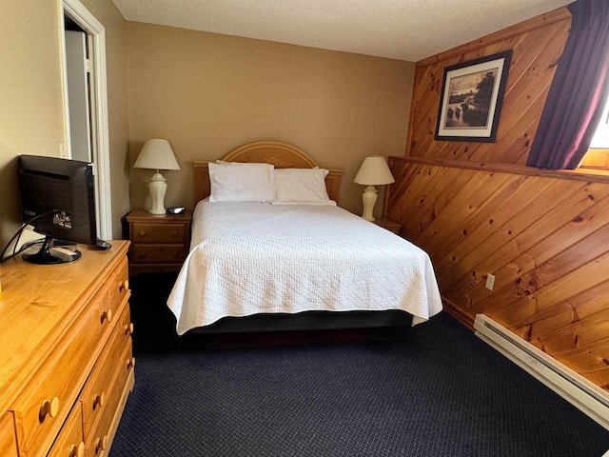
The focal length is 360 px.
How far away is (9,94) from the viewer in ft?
4.37

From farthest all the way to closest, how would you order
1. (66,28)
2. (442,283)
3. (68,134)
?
1. (442,283)
2. (66,28)
3. (68,134)

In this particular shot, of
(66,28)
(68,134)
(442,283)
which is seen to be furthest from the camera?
(442,283)

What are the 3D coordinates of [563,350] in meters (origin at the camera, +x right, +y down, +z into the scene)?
(1.52, 0.72, 2.11)

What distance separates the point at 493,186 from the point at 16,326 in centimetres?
279

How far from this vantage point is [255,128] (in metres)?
3.69

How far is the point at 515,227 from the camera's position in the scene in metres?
2.46

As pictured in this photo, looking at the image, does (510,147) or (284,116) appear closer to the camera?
(510,147)

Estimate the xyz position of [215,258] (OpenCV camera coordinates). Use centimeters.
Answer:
(-49, 16, 197)

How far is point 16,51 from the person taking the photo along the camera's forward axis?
4.50 feet

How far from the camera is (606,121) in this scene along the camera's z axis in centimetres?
217

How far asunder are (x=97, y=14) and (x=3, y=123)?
1554mm

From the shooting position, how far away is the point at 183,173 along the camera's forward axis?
3604mm

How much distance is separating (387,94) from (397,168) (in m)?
0.80

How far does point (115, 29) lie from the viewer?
2.88m

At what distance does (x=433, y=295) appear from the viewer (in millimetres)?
2328

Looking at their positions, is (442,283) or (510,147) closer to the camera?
(510,147)

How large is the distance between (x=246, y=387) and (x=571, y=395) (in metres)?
1.78

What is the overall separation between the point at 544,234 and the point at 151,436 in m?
2.43

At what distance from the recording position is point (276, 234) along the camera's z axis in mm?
2275

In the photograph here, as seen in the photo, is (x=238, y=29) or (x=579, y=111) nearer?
(x=579, y=111)

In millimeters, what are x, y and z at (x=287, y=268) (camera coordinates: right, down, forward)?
(-94, 224, 2041)

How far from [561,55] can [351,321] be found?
2084mm
